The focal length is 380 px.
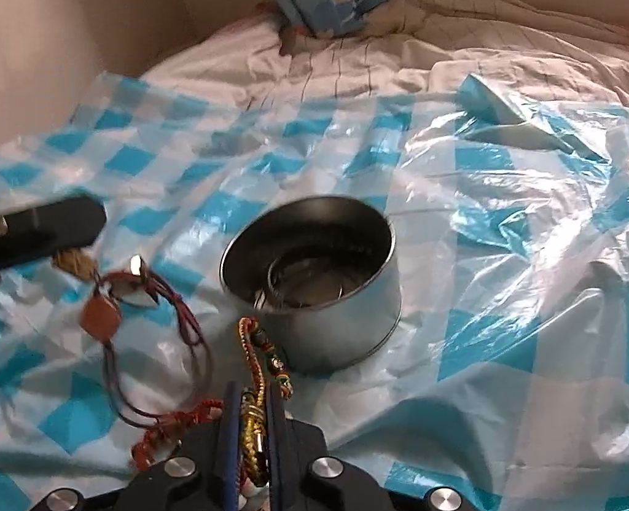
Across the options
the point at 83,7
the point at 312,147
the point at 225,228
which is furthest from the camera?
the point at 83,7

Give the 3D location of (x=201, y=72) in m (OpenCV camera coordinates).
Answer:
(-0.196, -0.351, 0.632)

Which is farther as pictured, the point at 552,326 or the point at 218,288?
the point at 218,288

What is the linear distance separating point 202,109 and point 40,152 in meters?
0.268

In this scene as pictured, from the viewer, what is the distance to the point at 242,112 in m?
0.591

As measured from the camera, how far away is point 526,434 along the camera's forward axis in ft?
0.442

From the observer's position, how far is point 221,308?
0.797 ft

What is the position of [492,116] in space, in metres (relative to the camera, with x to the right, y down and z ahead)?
(0.217, -0.169, 0.397)

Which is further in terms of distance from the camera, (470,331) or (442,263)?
(442,263)

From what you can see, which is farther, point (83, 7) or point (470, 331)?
point (83, 7)

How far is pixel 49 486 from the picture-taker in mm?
144

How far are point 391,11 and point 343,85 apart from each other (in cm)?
45.3

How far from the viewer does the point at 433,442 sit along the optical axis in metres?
0.144

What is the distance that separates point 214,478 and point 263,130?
478 mm

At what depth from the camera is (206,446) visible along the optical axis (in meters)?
0.082

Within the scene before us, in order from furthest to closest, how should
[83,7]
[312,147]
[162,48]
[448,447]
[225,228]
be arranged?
[162,48] → [83,7] → [312,147] → [225,228] → [448,447]

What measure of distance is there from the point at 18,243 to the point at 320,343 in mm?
141

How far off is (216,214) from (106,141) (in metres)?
0.288

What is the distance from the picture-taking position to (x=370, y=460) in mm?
147

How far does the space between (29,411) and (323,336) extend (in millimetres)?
219

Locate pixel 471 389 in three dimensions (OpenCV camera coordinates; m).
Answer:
(0.070, 0.055, 0.148)

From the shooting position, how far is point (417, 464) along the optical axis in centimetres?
14.1

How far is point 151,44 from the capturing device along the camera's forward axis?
91.6 centimetres
